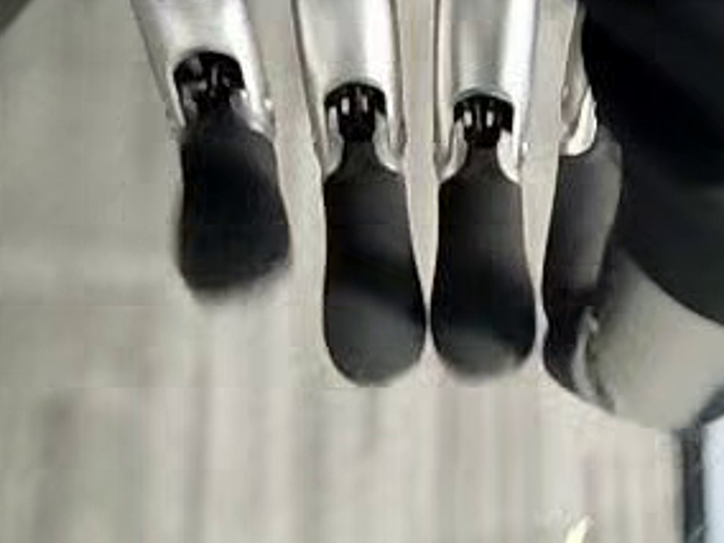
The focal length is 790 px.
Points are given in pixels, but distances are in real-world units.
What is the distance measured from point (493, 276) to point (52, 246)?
56.7 centimetres

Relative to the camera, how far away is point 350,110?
139 millimetres

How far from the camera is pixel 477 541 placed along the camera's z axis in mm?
908

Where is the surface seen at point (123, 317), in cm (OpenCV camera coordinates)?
(-19.0, 3.7, 66.7)

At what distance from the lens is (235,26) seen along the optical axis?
5.05 inches

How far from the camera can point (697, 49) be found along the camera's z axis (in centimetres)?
6.6

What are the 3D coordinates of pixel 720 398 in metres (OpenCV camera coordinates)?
(0.049, 0.017, 0.105)

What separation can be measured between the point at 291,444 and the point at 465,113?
2.174 ft

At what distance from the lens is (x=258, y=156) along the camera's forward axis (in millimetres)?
135

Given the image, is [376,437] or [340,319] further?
[376,437]

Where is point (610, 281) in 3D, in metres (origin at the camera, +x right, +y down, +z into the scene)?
(0.033, 0.002, 0.102)

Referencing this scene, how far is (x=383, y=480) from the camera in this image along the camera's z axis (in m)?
0.832

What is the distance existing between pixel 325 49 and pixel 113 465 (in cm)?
58.4

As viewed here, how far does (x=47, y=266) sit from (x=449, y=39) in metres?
0.560

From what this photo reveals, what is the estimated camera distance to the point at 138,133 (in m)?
0.687

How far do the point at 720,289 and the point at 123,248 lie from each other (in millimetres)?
630

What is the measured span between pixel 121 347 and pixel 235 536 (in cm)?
19.9

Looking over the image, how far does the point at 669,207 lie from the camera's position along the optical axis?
0.080m

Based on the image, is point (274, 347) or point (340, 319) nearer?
point (340, 319)

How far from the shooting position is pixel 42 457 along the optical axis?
2.031 feet
